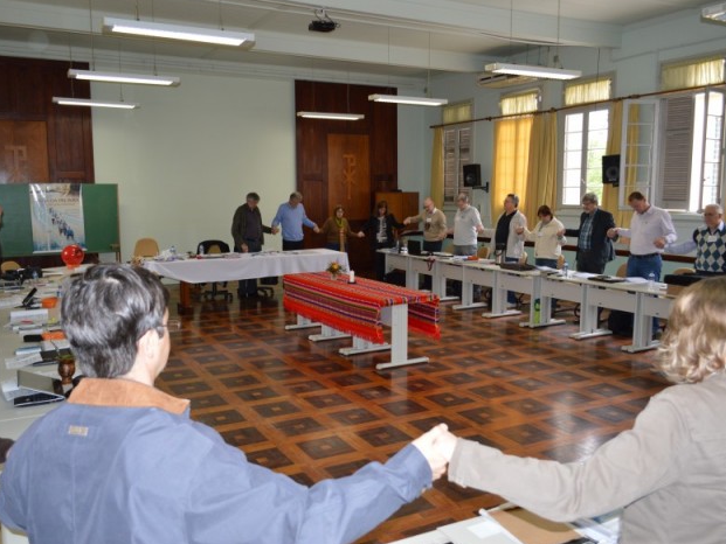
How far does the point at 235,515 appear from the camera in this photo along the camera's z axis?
3.30 feet

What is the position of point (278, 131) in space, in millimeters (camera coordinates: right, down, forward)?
(-1572, -2630, 11835)

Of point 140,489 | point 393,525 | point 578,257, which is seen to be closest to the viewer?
point 140,489

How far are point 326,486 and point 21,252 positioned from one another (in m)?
9.70

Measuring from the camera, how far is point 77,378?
2.92 meters

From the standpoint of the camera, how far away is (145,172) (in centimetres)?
1074

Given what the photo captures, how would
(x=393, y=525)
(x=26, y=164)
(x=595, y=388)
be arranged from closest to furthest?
(x=393, y=525)
(x=595, y=388)
(x=26, y=164)

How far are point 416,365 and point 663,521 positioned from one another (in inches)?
189

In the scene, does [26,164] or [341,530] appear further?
[26,164]

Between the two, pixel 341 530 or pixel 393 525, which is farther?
pixel 393 525

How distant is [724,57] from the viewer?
7.57 metres

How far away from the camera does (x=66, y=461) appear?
43.7 inches

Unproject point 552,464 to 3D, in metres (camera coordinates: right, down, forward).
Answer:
(0.37, 0.37, 1.23)

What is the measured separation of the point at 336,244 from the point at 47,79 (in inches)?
205

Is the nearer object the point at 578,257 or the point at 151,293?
the point at 151,293

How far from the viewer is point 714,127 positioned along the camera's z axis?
25.4ft

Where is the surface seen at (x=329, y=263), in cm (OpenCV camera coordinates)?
(-46, -12, 866)

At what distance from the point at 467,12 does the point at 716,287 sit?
715 centimetres

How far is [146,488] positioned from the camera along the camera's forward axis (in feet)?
3.33

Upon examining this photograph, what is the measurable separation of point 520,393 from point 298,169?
310 inches

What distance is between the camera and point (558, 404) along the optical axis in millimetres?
4952

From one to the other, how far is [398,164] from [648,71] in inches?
220

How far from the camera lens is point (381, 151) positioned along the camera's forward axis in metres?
12.9
